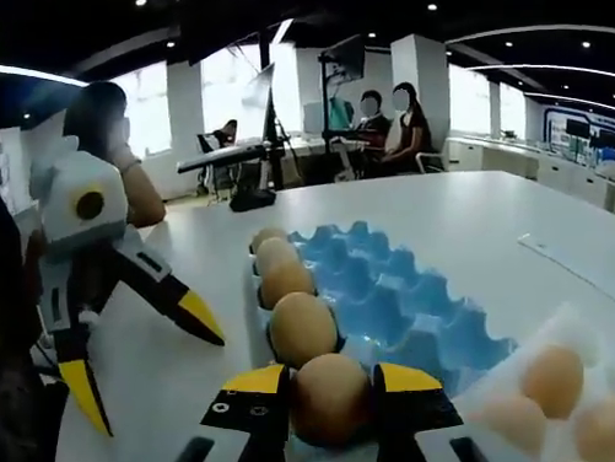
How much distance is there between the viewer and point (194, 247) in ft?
1.238

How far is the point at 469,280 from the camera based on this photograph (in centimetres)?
22.9

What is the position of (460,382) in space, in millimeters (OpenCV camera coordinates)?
(77, 77, 99)

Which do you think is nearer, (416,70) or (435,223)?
(435,223)

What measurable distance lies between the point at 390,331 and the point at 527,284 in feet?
0.616

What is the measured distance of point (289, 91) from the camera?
4046 mm

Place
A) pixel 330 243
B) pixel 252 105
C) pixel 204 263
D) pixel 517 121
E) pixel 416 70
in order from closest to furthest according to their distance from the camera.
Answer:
pixel 330 243, pixel 204 263, pixel 252 105, pixel 416 70, pixel 517 121

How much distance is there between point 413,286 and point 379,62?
17.309ft

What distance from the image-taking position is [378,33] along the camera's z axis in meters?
3.368

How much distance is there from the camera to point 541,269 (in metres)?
0.218

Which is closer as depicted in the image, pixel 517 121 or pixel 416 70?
pixel 416 70

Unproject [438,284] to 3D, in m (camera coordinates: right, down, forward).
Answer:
(0.103, 0.042, 0.183)

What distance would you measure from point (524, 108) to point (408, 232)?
24.686ft

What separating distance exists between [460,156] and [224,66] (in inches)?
156.13

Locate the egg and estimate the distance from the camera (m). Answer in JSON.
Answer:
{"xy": [329, 398], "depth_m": 0.088}

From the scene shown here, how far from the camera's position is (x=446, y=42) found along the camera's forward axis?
3.079 metres

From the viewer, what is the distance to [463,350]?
0.424 ft

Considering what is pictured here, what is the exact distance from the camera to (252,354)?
0.177 meters
